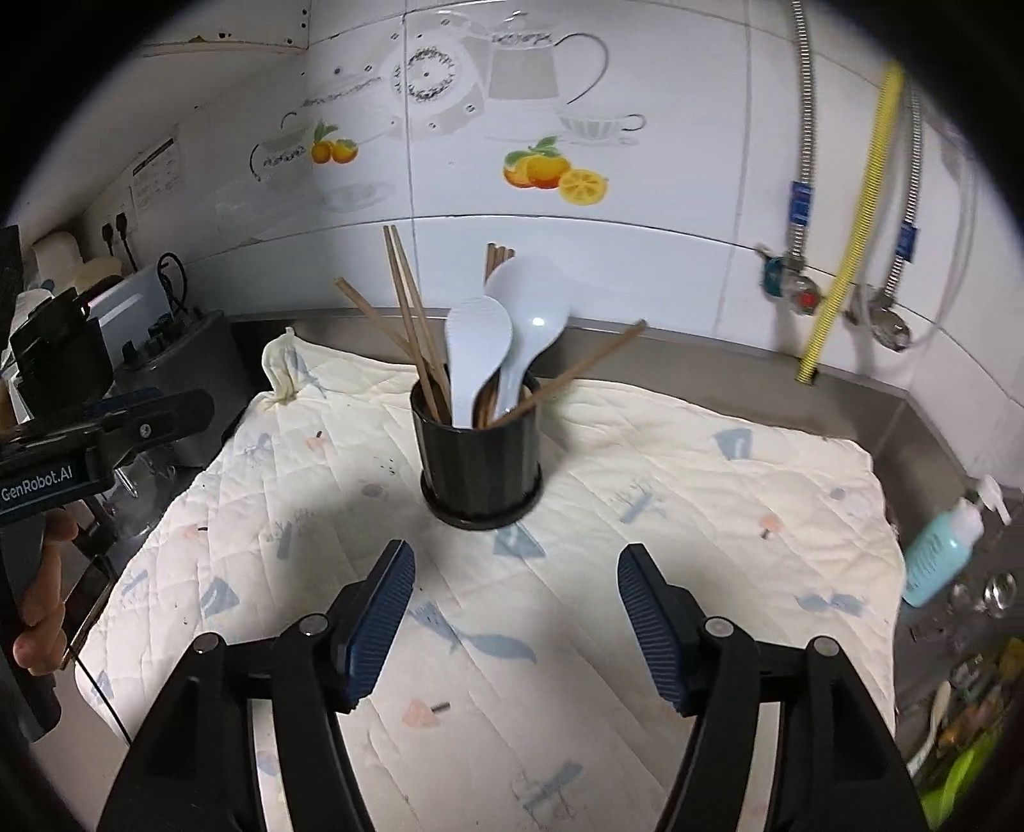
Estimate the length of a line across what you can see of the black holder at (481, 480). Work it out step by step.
Real size ≈ 9.5 cm
Edge pixels: (421, 458), (538, 450)
Apparent size = sqrt((538 - 421)^2 + (458 - 450)^2) = 117 px
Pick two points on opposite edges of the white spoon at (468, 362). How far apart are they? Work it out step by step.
Real size ≈ 4.5 cm
Edge pixels: (448, 364), (502, 360)
Apparent size = sqrt((502 - 448)^2 + (364 - 360)^2) = 54 px
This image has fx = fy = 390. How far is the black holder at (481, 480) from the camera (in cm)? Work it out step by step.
Distance from the camera = focal length * real size / apparent size = 390 * 9.5 / 117 = 31.7 cm
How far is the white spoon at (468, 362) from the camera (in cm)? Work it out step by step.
Distance from the camera = focal length * real size / apparent size = 390 * 4.5 / 54 = 32.5 cm
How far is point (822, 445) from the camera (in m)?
0.36
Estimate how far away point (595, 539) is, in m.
0.33
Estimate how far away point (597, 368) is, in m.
0.41
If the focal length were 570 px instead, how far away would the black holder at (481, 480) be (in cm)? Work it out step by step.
Distance from the camera = focal length * real size / apparent size = 570 * 9.5 / 117 = 46.3 cm
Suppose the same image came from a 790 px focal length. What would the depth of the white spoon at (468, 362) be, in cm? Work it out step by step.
Distance from the camera = focal length * real size / apparent size = 790 * 4.5 / 54 = 65.8 cm
